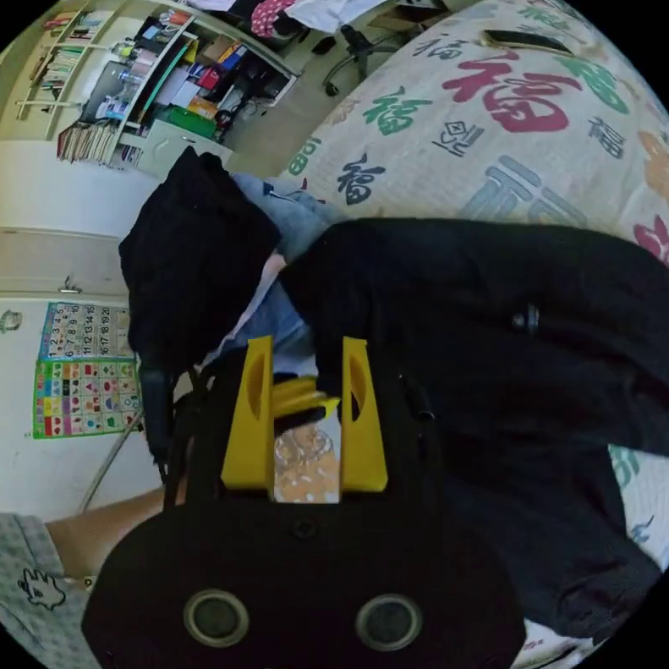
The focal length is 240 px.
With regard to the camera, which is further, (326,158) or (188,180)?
(326,158)

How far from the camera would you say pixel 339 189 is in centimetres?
30.0

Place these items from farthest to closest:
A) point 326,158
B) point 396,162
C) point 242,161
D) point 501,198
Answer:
point 242,161 → point 326,158 → point 396,162 → point 501,198

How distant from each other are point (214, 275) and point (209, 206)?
0.234 ft

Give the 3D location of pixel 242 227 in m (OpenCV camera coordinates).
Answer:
(-0.084, -0.101, 0.200)

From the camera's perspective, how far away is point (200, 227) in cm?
19.3

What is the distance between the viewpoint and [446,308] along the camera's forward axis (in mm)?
200

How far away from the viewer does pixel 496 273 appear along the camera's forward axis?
0.599 feet

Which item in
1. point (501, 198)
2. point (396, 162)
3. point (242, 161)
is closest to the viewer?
point (501, 198)

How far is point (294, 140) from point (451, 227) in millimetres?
1200

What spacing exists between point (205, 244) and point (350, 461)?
0.216 meters

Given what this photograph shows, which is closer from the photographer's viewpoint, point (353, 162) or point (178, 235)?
point (178, 235)

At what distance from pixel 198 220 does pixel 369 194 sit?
0.204 meters

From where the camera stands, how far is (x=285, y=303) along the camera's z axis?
0.751ft

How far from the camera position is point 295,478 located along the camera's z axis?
0.325 meters

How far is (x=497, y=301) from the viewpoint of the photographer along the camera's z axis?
0.600 feet

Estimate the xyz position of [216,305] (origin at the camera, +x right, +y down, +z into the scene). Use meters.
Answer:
(-0.114, -0.029, 0.214)

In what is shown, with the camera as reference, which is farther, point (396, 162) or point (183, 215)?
point (396, 162)

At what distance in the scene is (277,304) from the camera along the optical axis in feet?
0.757

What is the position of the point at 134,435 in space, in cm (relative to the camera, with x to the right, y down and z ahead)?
(-104.3, 53.0, 90.5)

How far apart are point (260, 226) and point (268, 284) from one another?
58 millimetres

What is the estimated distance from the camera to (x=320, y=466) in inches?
11.90
